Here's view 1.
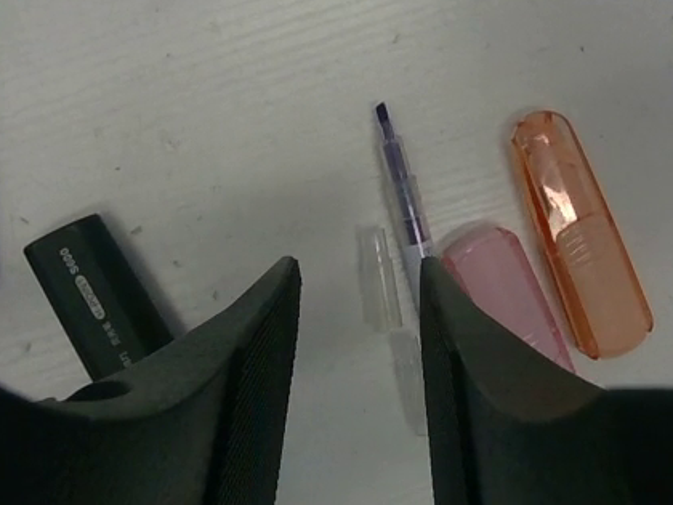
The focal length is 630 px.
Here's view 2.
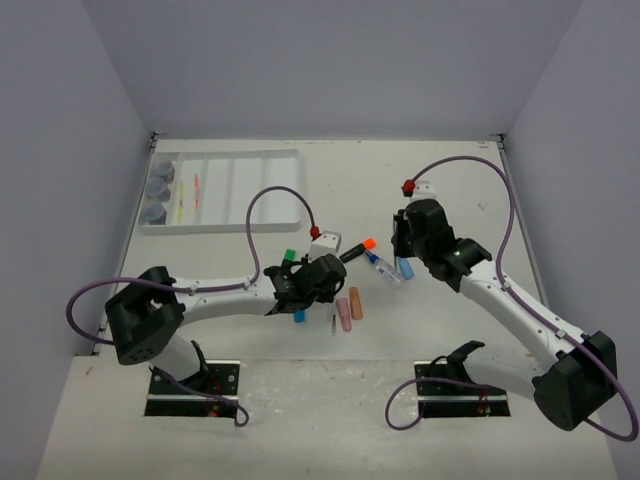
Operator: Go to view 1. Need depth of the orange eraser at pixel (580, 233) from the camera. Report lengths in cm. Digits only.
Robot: 20.0
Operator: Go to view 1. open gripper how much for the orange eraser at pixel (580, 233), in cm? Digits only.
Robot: 2.5
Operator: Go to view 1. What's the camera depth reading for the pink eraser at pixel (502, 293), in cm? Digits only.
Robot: 19.8
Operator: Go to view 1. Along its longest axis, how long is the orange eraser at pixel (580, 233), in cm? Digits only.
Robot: 8.7
